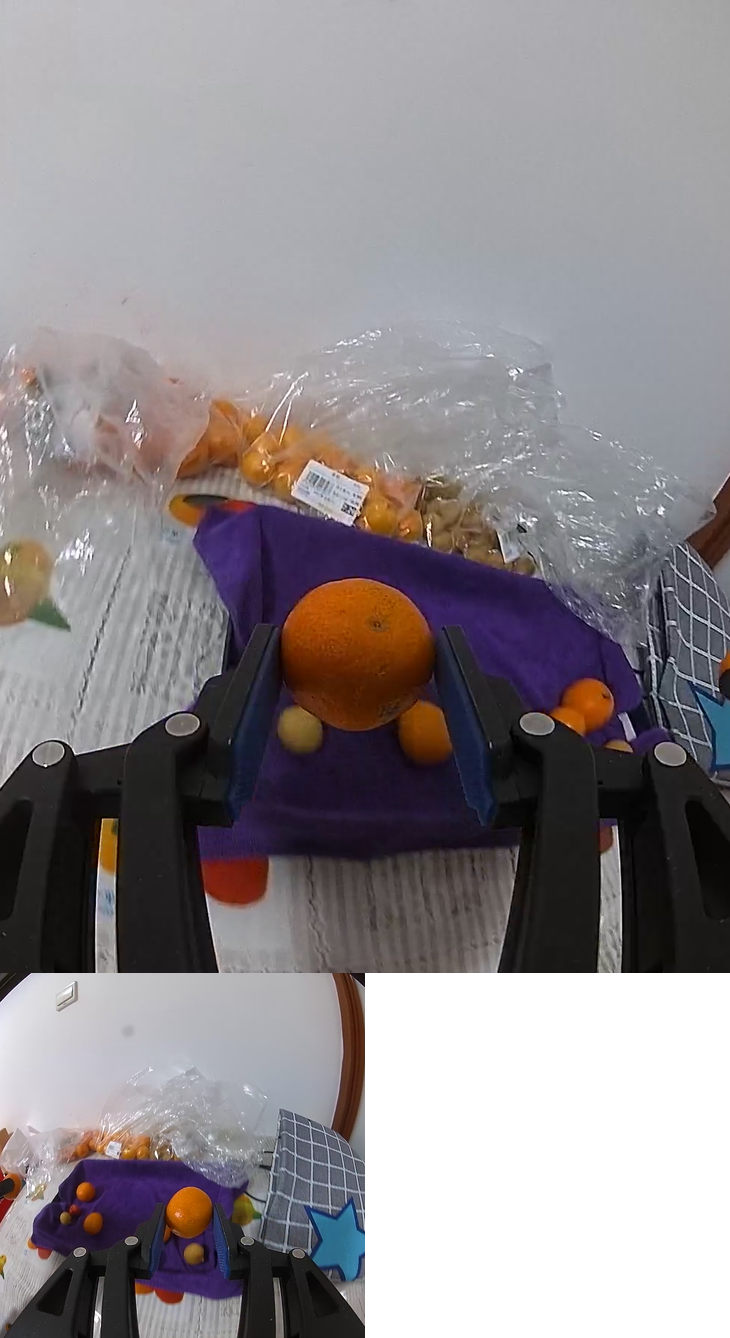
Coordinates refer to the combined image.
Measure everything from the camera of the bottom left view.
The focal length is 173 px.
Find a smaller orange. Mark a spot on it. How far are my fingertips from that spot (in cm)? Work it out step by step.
Where the fingertips would meet: pixel (190, 1211), depth ~ 12.9 cm
Smaller orange: pixel (189, 1216), depth ~ 10.4 cm
Ahead = object depth - fingertip depth = 10.4 - 12.9 = -2.5 cm
Right of the fingertips ~ -0.1 cm
Down from the fingertips ~ -0.4 cm
Straight-line distance = sqrt(ahead**2 + right**2 + down**2) = sqrt((-2.5)**2 + (-0.1)**2 + (-0.4)**2) = 2.5 cm
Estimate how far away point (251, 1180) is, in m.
0.316
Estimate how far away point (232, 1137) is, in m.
0.298
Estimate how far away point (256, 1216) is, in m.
0.259
